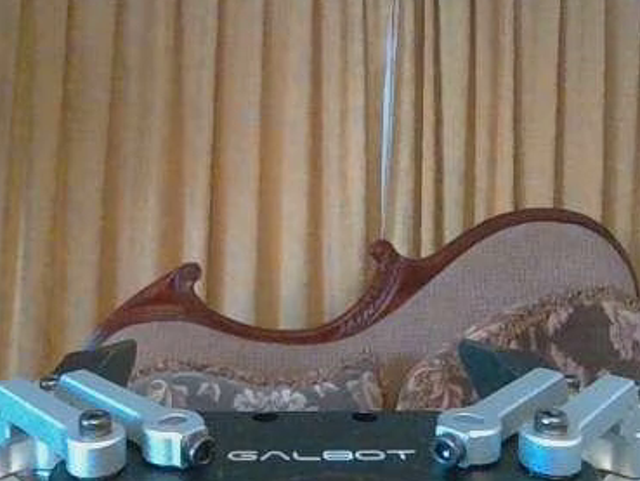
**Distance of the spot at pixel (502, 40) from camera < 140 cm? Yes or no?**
No.

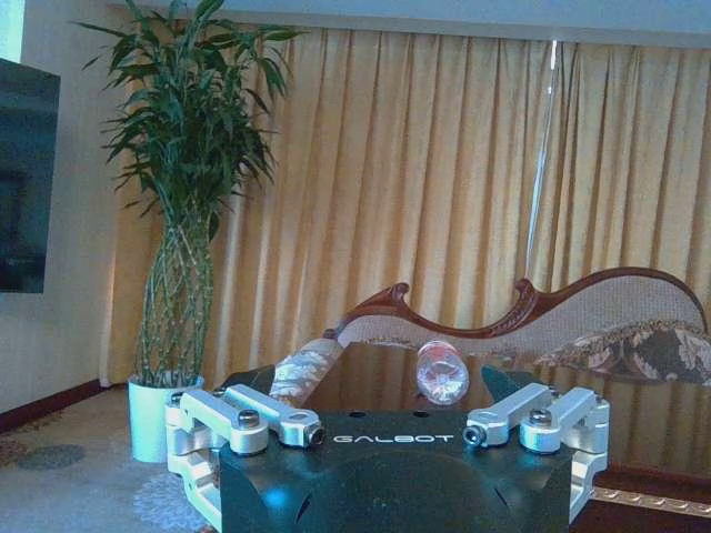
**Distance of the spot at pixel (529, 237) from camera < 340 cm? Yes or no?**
Yes.

